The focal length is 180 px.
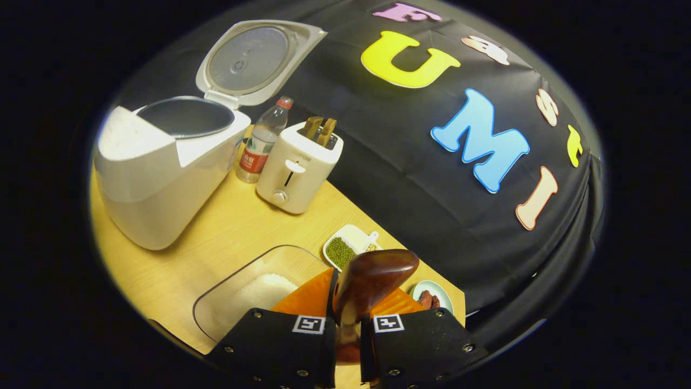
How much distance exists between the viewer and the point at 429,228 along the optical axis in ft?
1.884

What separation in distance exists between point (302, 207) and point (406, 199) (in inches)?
14.36

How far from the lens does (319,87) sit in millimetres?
506

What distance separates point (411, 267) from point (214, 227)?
30.4 cm

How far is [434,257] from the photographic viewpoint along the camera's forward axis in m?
0.599

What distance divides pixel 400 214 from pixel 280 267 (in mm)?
458

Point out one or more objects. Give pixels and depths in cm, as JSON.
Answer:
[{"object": "wooden spoon", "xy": [373, 281], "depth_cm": 6.0}, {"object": "rice container", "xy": [253, 297], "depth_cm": 18.1}]

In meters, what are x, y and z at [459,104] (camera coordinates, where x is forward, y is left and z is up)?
(0.405, -0.376, 0.356)

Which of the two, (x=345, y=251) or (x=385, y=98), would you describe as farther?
(x=385, y=98)

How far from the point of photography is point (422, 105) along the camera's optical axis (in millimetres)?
448

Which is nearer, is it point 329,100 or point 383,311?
point 383,311

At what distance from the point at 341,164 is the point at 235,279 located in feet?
1.656

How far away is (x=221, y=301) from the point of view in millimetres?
145

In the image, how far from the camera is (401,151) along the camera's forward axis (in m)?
0.523

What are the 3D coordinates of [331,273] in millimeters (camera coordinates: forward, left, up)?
(121, 12, -65)

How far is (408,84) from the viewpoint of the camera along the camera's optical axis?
16.57 inches

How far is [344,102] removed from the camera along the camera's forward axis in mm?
509
